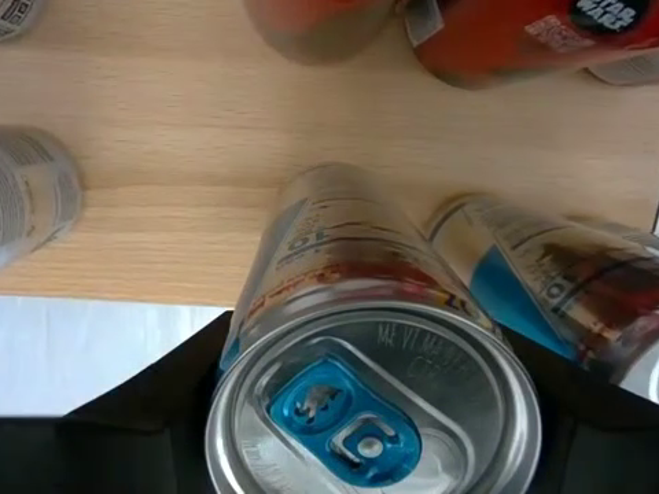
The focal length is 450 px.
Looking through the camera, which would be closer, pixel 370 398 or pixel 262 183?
pixel 370 398

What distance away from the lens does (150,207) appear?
20.3cm

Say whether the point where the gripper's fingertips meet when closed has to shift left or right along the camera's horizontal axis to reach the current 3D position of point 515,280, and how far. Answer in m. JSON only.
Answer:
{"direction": "right", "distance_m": 0.055}

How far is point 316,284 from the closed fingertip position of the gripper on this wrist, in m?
0.040

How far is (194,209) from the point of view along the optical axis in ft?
0.672

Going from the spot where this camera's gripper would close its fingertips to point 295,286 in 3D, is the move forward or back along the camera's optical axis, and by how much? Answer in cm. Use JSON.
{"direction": "back", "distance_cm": 3.5}

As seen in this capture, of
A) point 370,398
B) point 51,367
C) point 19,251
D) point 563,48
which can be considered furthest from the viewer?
point 51,367

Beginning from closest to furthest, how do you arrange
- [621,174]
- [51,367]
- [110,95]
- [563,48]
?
[563,48] < [110,95] < [621,174] < [51,367]

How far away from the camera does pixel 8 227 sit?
146mm

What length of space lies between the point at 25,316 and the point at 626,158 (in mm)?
340

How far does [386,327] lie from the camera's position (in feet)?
0.220

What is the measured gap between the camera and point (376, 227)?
10.0 cm

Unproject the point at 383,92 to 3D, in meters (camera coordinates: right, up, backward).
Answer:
(0.024, 0.069, -0.200)

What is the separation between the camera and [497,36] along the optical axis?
0.128 meters

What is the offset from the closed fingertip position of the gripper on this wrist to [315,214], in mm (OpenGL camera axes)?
(-6, 29, -5)

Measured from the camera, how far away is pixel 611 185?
218 mm

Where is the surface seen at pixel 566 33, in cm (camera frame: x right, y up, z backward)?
(5.5, 5.0, -10.8)

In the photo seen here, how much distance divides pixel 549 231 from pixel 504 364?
0.324 feet

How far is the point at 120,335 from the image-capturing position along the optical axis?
0.267 m

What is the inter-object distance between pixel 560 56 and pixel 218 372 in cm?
11.7

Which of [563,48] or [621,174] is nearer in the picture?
[563,48]

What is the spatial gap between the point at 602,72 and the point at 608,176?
0.049 metres

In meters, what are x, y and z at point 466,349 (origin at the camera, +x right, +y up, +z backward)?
(0.020, -0.015, -0.068)

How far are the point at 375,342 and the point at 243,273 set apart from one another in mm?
155

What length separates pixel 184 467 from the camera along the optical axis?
0.206ft

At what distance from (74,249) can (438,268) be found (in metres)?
0.185
